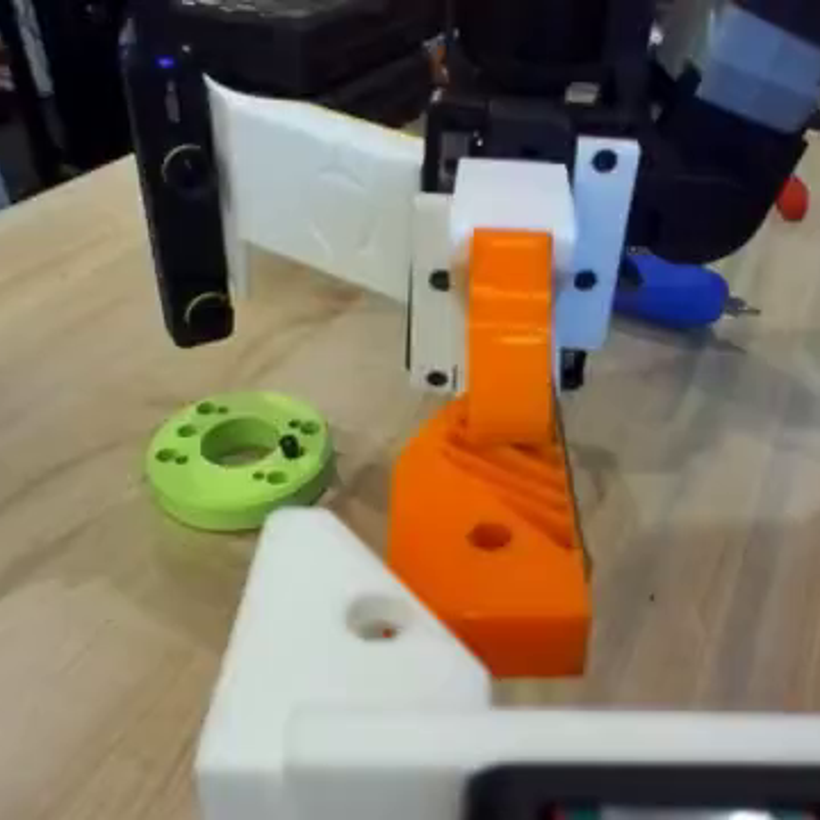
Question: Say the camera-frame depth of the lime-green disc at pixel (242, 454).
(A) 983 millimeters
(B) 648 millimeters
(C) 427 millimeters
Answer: (C) 427 millimeters

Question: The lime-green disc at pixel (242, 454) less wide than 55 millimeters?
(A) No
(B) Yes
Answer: (A) No

